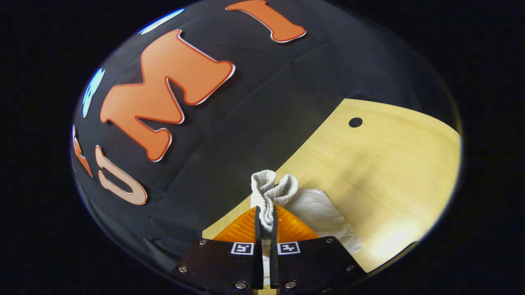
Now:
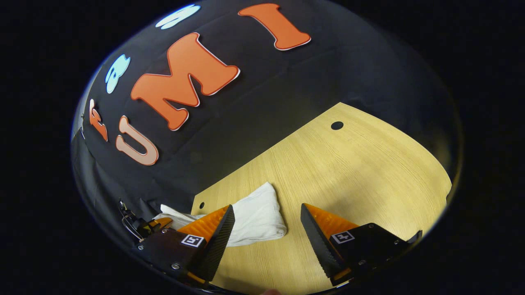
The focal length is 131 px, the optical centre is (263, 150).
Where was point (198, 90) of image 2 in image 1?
[181, 99]
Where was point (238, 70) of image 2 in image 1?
[232, 66]
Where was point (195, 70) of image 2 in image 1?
[175, 71]
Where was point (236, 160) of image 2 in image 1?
[245, 186]
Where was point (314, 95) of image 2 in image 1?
[322, 93]
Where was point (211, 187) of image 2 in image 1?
[219, 220]
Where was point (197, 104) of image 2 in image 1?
[180, 120]
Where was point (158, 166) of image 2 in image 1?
[151, 206]
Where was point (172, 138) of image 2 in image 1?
[157, 172]
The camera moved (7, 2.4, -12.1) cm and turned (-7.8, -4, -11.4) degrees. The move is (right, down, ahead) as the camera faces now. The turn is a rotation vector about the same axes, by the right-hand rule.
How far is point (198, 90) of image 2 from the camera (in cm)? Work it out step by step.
Same point in image 1: (181, 99)
Lens distortion: too large to triangulate
Depth ≈ 34.8 cm
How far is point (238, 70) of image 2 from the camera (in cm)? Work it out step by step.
Same point in image 1: (232, 66)
Lens distortion: too large to triangulate
Depth ≈ 33.6 cm
